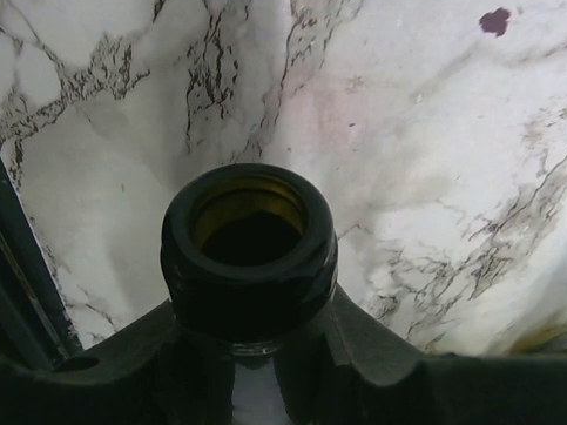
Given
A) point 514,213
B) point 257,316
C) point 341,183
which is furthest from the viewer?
point 514,213

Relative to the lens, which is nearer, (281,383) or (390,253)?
(281,383)

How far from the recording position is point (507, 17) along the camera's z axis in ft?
0.41

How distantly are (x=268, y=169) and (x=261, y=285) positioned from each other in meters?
0.03

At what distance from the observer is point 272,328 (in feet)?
0.31

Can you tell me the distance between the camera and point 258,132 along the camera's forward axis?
143 millimetres

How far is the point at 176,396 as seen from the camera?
75 mm

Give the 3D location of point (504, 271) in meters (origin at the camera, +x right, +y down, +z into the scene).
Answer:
(0.115, 0.031, 0.237)

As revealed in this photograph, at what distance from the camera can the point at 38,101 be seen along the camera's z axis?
4.85 inches

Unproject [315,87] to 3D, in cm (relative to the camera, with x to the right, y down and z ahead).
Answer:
(0.9, -3.6, 13.4)

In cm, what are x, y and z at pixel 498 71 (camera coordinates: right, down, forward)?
(6.6, -4.3, 14.0)

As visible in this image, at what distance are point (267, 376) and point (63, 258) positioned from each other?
0.351 ft

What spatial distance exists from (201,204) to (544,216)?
168mm

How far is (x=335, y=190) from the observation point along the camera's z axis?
6.67 inches

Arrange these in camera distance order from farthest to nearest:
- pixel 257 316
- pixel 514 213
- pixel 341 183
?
pixel 514 213 → pixel 341 183 → pixel 257 316

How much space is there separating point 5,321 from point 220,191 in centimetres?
15.2

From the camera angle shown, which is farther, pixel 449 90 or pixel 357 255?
pixel 357 255

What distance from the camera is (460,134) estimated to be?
0.16 metres

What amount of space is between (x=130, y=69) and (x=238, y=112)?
3.2 cm

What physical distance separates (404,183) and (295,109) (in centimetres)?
5.7

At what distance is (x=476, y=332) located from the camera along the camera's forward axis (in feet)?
0.96

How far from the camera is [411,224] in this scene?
0.19 metres

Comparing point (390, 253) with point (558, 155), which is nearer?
point (558, 155)
